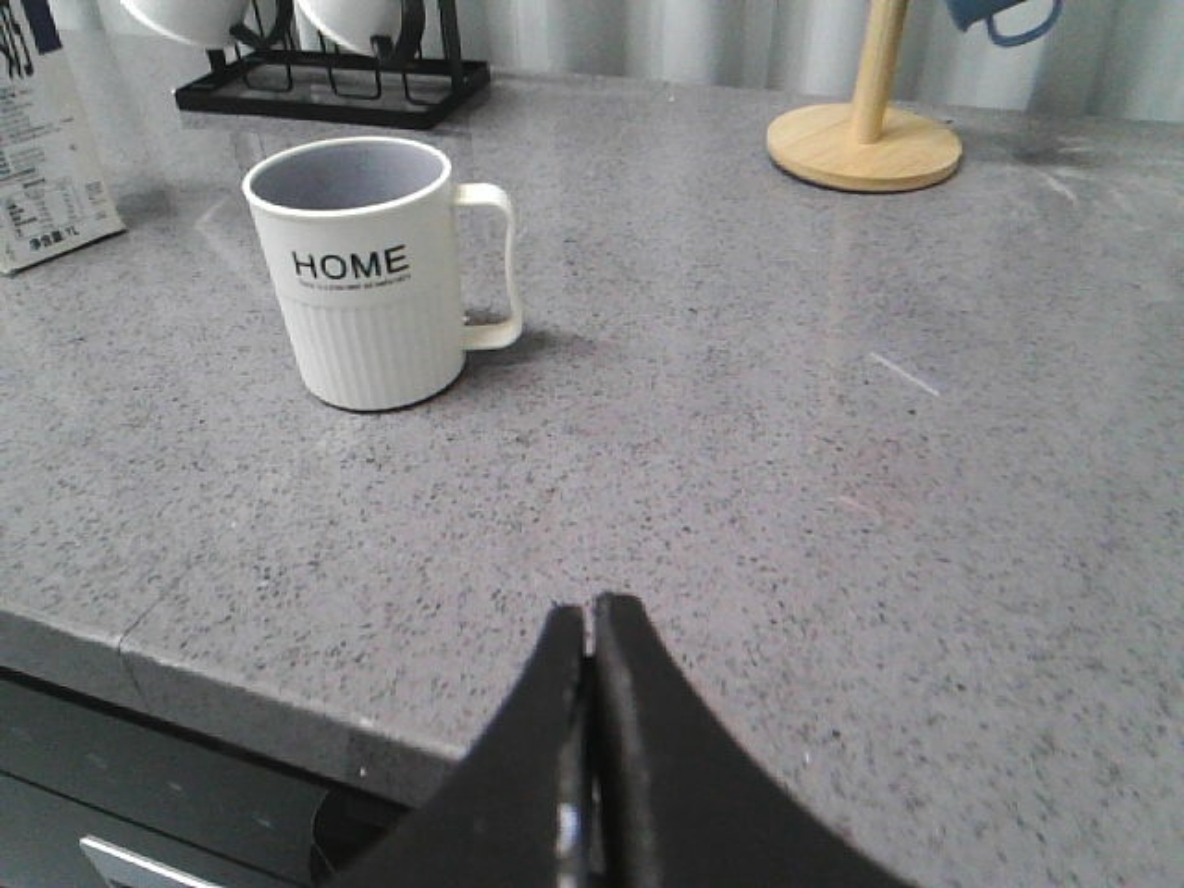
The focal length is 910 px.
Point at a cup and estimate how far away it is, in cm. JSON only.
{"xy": [356, 213], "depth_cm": 34.0}
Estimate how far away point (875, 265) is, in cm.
50.1
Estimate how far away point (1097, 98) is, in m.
0.691
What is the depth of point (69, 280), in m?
0.506
